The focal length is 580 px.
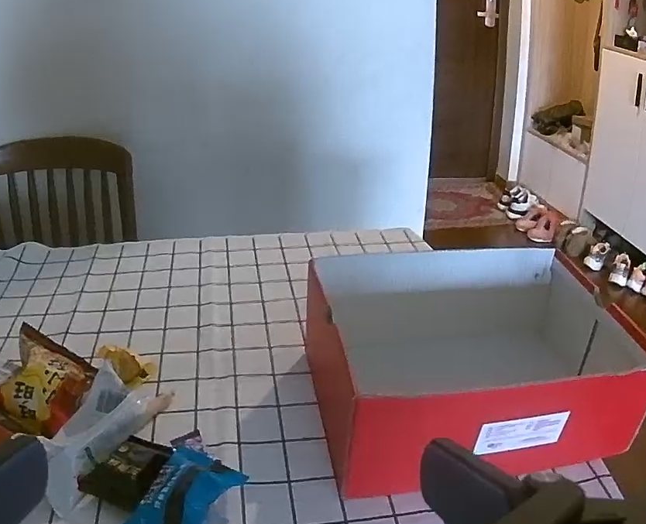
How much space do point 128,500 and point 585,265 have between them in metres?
2.494

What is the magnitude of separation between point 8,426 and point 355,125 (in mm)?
1198

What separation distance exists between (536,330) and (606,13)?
7.528 ft

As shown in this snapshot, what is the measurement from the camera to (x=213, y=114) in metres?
1.368

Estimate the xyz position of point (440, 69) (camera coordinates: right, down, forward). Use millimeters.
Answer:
(667, -1062, 3029)

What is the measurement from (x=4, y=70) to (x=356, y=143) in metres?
0.908

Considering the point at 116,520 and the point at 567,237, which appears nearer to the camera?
the point at 116,520

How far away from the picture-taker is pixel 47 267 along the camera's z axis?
0.743m

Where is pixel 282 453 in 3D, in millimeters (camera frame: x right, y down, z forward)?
(-32, 160, 464)

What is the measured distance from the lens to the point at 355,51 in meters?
1.369

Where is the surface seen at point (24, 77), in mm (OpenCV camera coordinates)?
(-704, -464, 1216)

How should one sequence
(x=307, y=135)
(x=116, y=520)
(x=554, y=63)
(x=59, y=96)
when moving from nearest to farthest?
(x=116, y=520), (x=59, y=96), (x=307, y=135), (x=554, y=63)

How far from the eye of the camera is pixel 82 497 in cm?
40.0

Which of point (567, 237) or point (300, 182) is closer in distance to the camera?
point (300, 182)

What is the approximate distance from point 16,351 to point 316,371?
333mm

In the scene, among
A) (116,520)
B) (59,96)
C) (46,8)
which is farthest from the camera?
(59,96)

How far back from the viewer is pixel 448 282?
1.929 ft

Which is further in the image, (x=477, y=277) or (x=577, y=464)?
(x=477, y=277)

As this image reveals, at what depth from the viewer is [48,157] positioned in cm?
126.8

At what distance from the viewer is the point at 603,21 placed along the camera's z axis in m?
2.267

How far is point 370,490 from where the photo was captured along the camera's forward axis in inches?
16.50

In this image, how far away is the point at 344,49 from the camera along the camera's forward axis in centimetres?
136.0

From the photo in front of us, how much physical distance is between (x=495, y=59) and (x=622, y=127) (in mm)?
1034
